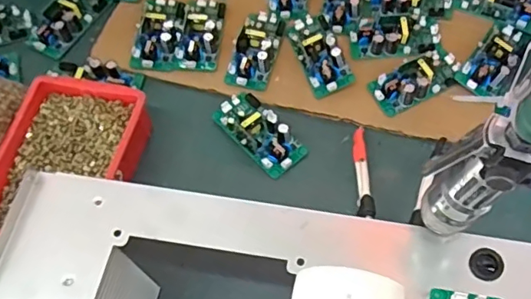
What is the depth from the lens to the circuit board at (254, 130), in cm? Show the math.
Edges: (227, 98), (294, 166)
True size across the view ≈ 11.4 cm
Apparent size = √((294 - 227)² + (166 - 98)²) = 95 px
Focal length ≈ 530 px
Distance from the camera = focal length × true size / apparent size = 530 × 11.4 / 95 = 63.6 cm
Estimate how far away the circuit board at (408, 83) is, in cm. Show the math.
Edges: (375, 100), (456, 60)
True size across the view ≈ 11.2 cm
Apparent size = √((456 - 375)² + (100 - 60)²) = 90 px
Distance from the camera = focal length × true size / apparent size = 530 × 11.2 / 90 = 66.0 cm
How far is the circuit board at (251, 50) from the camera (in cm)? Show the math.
Edges: (269, 12), (245, 88)
True size across the view ≈ 10.3 cm
Apparent size = √((269 - 245)² + (88 - 12)²) = 80 px
Distance from the camera = focal length × true size / apparent size = 530 × 10.3 / 80 = 68.2 cm
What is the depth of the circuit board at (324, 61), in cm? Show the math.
Edges: (302, 16), (336, 91)
True size across the view ≈ 10.6 cm
Apparent size = √((336 - 302)² + (91 - 16)²) = 82 px
Distance from the camera = focal length × true size / apparent size = 530 × 10.6 / 82 = 68.5 cm
